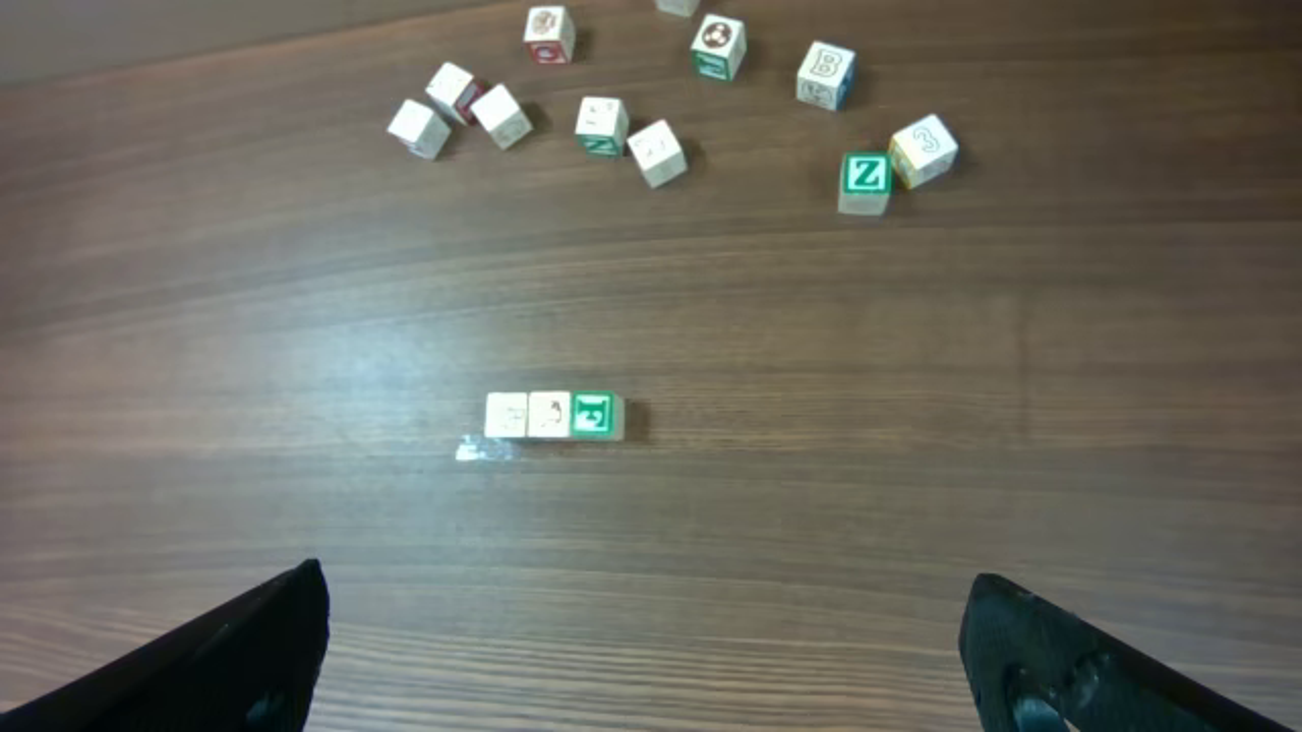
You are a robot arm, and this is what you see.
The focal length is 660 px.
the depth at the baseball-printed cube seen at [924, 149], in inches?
16.8 in
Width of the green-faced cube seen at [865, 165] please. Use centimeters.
3.1 cm
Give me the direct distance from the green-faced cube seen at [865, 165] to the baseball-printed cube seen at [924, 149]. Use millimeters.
39 mm
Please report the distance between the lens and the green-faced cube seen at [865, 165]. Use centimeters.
43.2 cm
